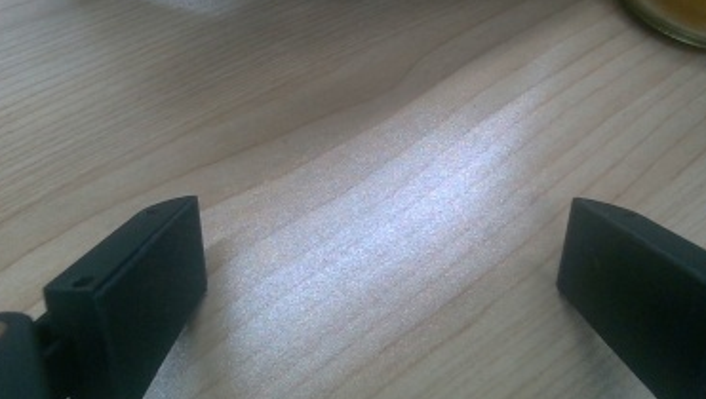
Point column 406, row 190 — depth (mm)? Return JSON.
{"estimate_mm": 142}

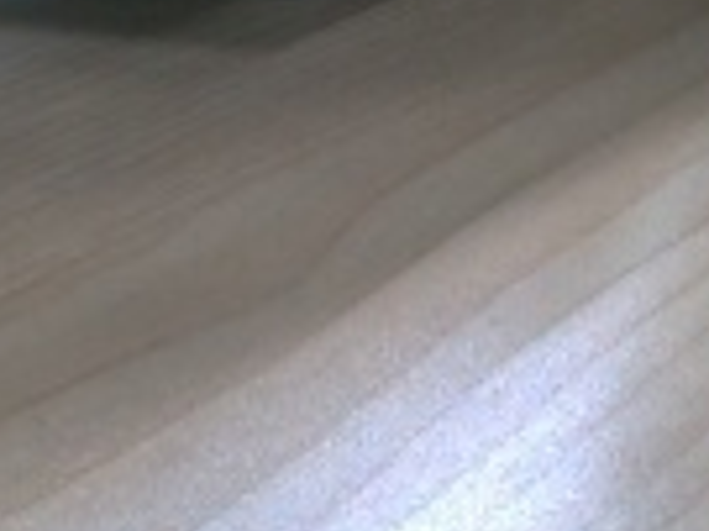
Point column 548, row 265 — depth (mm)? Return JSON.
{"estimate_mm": 199}

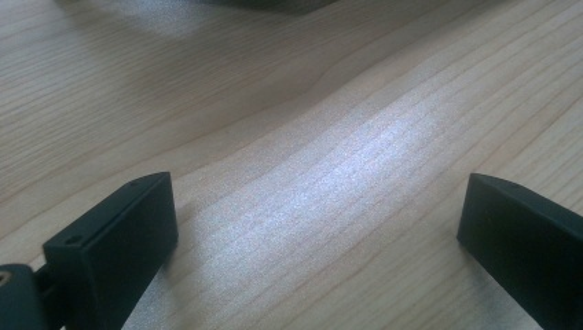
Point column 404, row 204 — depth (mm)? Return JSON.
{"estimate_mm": 129}

